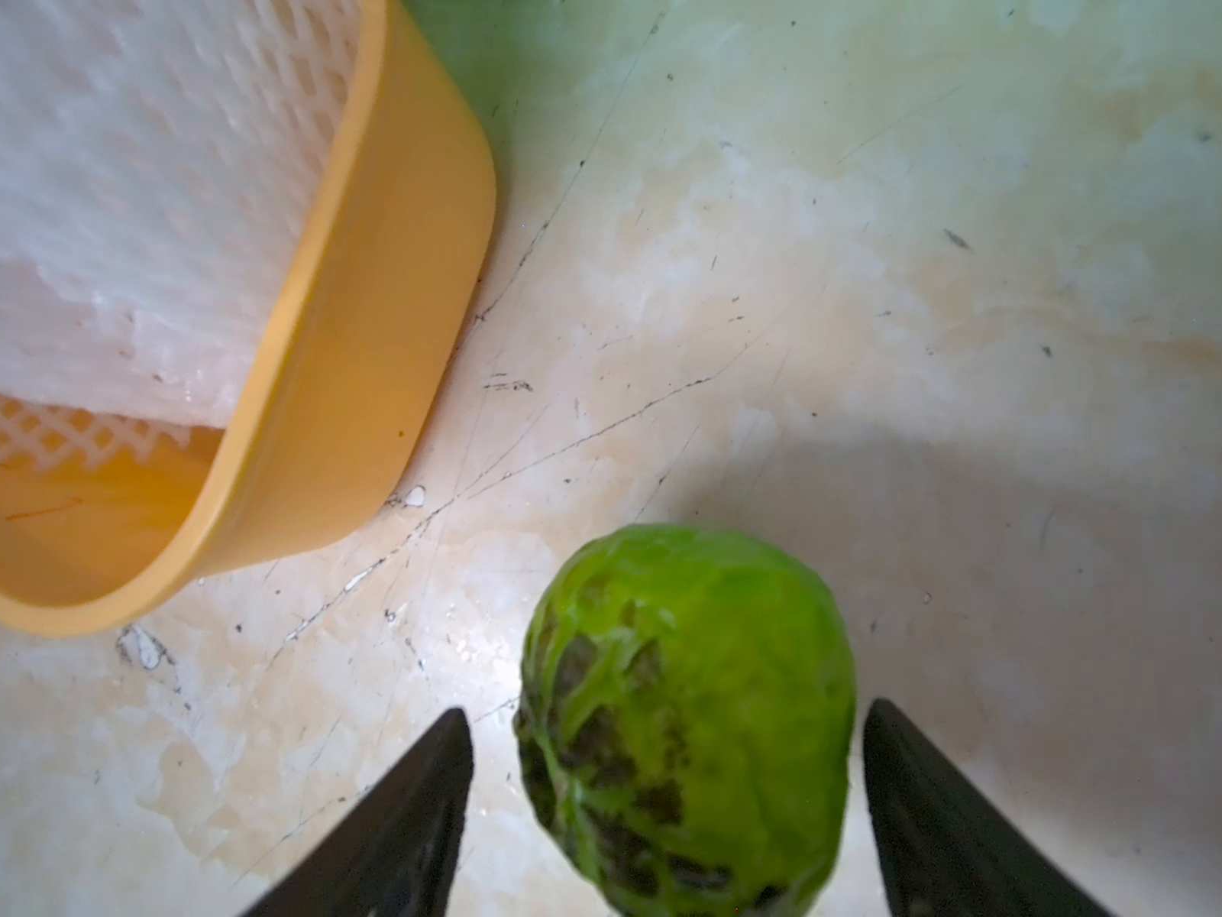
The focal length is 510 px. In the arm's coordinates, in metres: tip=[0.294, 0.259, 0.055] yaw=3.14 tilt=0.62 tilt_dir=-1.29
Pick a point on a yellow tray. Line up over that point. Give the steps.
Yellow tray: at (65, 549)
Spot straight below the gripper: (661, 744)
Offset right in the picture: about -0.138 m
Offset up in the picture: about 0.032 m
Picture right, in the arm's axes = (cos(yaw), sin(yaw)) = (cos(3.14), sin(3.14)) = (-1.000, 0.002)
Picture up, in the arm's axes = (-sin(yaw), cos(yaw)) = (-0.002, -1.000)
Move = offset right * picture right + offset up * picture up = -0.138 * (-1.000, 0.002) + 0.032 * (-0.002, -1.000) = (0.138, -0.032) m
Goal = tip + move = (0.294, 0.259) + (0.138, -0.032) = (0.432, 0.227) m
Length of the move = sqrt(0.138^2 + (-0.032)^2) = 0.142 m
Already lined up (within 0.02 m)? 0.142 >= 0.02, so no
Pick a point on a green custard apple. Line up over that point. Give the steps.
Green custard apple: at (686, 711)
Spot straight below the gripper: (661, 744)
Offset right in the picture: about 0.007 m
Offset up in the picture: about 0.013 m
Picture right, in the arm's axes = (cos(yaw), sin(yaw)) = (cos(3.14), sin(3.14)) = (-1.000, 0.002)
Picture up, in the arm's axes = (-sin(yaw), cos(yaw)) = (-0.002, -1.000)
Move = offset right * picture right + offset up * picture up = 0.007 * (-1.000, 0.002) + 0.013 * (-0.002, -1.000) = (-0.007, -0.013) m
Goal = tip + move = (0.294, 0.259) + (-0.007, -0.013) = (0.287, 0.246) m
Length of the move = sqrt((-0.007)^2 + (-0.013)^2) = 0.015 m
Already lined up (within 0.02 m)? 0.015 < 0.02, so yes
